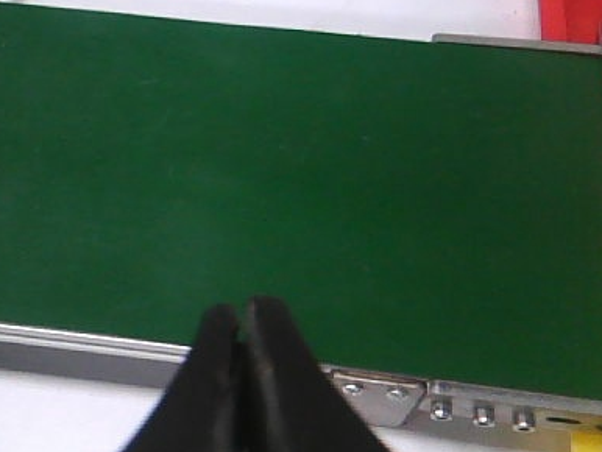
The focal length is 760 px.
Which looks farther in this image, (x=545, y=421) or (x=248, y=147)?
(x=248, y=147)

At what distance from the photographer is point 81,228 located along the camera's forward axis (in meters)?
0.29

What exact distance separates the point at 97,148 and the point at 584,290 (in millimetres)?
194

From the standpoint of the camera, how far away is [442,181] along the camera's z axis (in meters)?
0.31

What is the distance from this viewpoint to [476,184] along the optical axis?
307mm

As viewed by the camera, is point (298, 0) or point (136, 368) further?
point (298, 0)

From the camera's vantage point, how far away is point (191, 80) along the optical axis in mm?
321

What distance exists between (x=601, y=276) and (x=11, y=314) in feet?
0.71

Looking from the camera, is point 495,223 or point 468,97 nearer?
point 495,223

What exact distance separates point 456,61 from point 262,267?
0.12m

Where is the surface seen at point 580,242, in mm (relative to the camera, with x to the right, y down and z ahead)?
(105, 6, 299)

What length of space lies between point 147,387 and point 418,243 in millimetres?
133

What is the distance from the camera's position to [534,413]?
0.28 m

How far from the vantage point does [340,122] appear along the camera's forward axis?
0.32 meters

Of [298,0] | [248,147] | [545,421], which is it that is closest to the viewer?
[545,421]

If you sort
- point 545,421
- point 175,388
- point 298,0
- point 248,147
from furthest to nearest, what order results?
point 298,0
point 248,147
point 545,421
point 175,388

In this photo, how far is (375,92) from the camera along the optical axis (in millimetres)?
322

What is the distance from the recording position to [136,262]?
288 mm

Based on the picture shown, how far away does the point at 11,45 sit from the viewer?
12.72 inches

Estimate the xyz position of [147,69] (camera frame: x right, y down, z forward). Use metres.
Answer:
(-0.066, -0.067, 0.322)

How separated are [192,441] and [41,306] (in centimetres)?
21.9

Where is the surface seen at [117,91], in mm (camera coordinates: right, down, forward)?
(-78, -57, 317)

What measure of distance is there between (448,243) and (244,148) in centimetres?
8.8
